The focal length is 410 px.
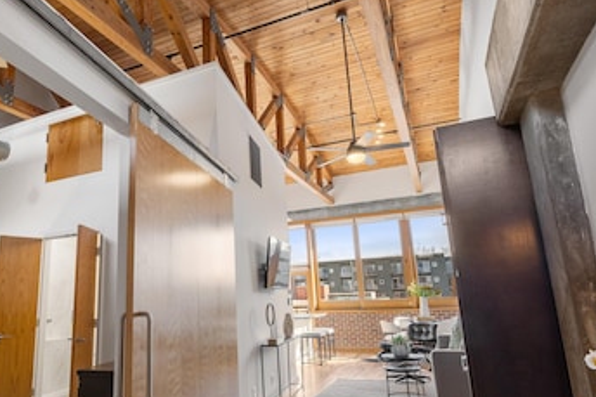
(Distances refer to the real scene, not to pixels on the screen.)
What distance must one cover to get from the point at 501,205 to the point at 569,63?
0.93 metres

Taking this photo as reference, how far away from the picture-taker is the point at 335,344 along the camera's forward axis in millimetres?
9357

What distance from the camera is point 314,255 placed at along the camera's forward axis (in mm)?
10078

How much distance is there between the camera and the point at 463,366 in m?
4.10

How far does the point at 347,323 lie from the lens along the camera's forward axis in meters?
9.36

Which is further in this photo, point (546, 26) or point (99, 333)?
point (99, 333)

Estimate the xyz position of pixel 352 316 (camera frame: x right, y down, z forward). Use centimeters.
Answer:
(107, 263, 938)

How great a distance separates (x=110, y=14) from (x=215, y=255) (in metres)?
2.09

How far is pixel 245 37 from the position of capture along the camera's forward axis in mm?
4805

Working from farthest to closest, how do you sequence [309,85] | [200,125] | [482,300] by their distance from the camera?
[309,85]
[200,125]
[482,300]

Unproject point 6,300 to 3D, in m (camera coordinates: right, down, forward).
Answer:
(-3.35, 1.18, 4.11)

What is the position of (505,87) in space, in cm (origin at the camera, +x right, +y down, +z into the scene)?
(111, -62, 259)

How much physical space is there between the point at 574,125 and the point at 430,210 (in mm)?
7332

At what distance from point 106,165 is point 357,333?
676 centimetres

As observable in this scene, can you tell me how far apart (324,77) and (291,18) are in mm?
1507

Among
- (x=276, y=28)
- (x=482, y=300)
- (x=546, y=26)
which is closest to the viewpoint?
(x=546, y=26)

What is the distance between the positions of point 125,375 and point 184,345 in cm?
71

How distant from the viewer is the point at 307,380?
634cm

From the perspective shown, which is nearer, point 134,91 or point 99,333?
point 134,91

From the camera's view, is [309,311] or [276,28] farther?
[309,311]

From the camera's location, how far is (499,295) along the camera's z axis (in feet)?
9.20

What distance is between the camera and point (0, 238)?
4.15m

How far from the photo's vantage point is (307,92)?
645 centimetres
